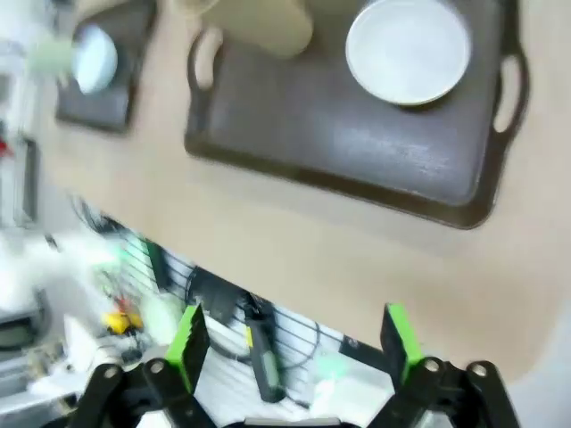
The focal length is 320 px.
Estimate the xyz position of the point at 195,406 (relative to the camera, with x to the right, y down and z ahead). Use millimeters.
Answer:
(-27, 55, 82)

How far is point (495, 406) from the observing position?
0.223 feet

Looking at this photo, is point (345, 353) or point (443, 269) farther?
point (345, 353)

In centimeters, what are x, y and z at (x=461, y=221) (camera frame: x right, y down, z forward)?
(16.6, 0.2, 27.7)

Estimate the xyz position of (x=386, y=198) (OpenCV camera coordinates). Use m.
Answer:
(0.102, -0.022, 0.319)

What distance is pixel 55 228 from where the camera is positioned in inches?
107.30

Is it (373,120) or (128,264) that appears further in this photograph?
(128,264)

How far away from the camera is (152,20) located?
0.480 meters

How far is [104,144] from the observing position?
1.930 ft

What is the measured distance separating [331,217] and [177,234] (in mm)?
259

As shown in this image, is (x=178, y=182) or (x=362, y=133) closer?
(x=362, y=133)

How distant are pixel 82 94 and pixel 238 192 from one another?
535mm

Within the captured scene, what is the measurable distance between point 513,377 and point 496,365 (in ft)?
0.099

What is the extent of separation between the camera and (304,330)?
56.8cm

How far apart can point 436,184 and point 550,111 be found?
0.154 metres

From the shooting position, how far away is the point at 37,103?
2865mm

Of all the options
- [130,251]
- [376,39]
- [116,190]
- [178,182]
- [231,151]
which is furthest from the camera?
[130,251]

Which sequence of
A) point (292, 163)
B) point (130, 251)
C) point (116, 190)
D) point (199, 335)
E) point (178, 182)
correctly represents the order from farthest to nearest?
1. point (130, 251)
2. point (116, 190)
3. point (178, 182)
4. point (292, 163)
5. point (199, 335)

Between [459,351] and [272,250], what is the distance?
0.259m

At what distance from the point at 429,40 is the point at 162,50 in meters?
0.428

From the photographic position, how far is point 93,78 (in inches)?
19.77

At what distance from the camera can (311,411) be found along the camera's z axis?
492 millimetres

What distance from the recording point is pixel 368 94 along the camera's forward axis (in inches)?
12.88
